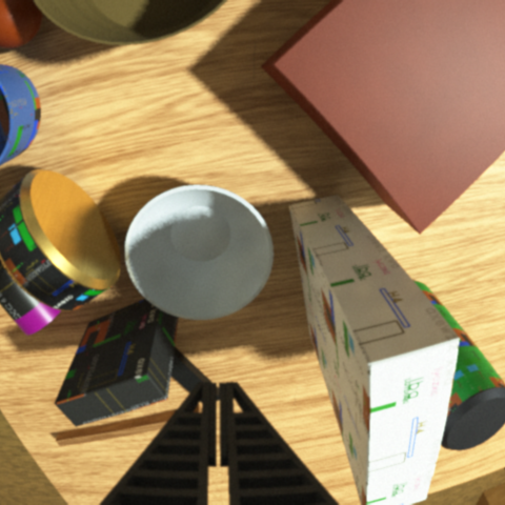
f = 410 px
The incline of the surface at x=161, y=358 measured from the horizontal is 90°.
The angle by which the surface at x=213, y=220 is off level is 0°.
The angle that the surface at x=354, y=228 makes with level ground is 90°.
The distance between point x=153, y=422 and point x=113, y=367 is 14.0 centimeters.
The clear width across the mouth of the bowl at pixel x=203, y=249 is 8.6 centimeters.
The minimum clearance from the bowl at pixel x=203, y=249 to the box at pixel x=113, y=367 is 0.9 centimeters.
